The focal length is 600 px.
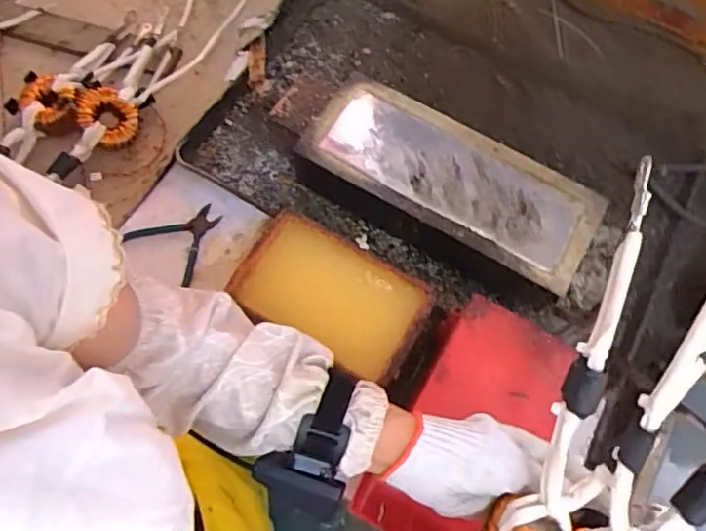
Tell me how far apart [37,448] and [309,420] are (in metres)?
0.21

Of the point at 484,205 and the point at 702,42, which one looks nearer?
the point at 484,205

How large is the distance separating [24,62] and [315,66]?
16.44 inches

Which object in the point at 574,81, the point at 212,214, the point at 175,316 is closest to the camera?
the point at 175,316

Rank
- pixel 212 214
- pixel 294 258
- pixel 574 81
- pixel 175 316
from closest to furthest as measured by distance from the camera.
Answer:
pixel 175 316
pixel 294 258
pixel 212 214
pixel 574 81

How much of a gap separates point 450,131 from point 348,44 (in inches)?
10.03

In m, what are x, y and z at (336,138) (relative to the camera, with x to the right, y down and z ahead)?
(-0.019, -0.150, 0.702)

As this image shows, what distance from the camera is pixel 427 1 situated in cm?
96.4

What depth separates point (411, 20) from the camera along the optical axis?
2.882 feet

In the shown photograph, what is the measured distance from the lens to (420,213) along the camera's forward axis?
67.1 cm

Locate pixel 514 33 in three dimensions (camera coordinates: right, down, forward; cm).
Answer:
(25.6, -36.7, 94.6)

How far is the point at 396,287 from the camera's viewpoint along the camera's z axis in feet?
2.12

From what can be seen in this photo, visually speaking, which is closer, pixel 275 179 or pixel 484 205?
pixel 484 205

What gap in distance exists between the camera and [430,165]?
0.69 m

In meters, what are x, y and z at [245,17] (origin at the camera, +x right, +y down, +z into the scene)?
(-0.149, -0.342, 0.822)

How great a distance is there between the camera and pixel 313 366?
1.450 feet

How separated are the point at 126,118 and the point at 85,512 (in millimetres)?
636

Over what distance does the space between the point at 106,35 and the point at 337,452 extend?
72.2cm

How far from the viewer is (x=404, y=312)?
0.63 m

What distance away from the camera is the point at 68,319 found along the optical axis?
0.29 meters

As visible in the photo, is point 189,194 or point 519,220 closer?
point 519,220

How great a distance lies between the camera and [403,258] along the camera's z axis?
73.1cm

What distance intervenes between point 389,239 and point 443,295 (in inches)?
3.78
